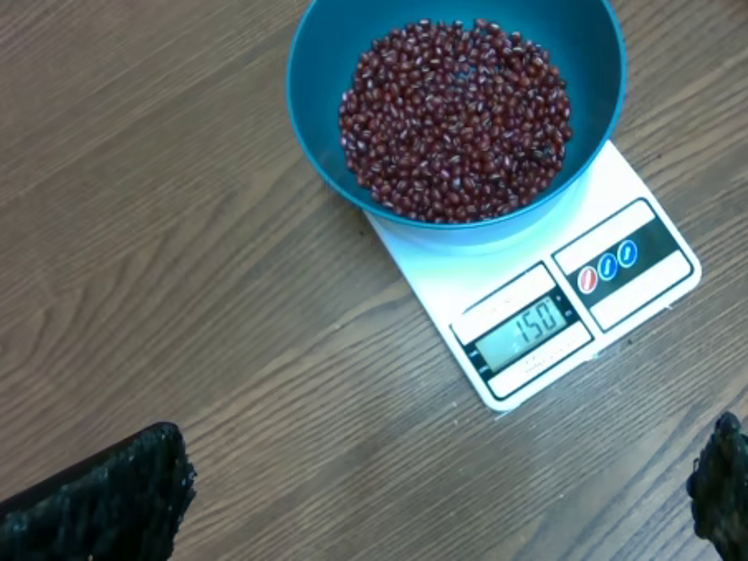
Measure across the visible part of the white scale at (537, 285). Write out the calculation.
Actual size: about 15.1 cm
Opposite edges: (432, 318), (643, 184)
Size in the image = sqrt((643 - 432)^2 + (318 - 184)^2) = 250 px
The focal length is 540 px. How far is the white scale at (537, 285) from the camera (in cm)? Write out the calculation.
Distance from the camera = focal length * actual size / size in the image = 540 * 15.1 / 250 = 32.6 cm
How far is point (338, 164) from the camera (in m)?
0.29
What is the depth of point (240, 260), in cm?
35.7
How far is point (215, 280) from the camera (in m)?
0.35
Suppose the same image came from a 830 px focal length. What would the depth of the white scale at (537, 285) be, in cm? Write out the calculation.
Distance from the camera = focal length * actual size / size in the image = 830 * 15.1 / 250 = 50.1 cm
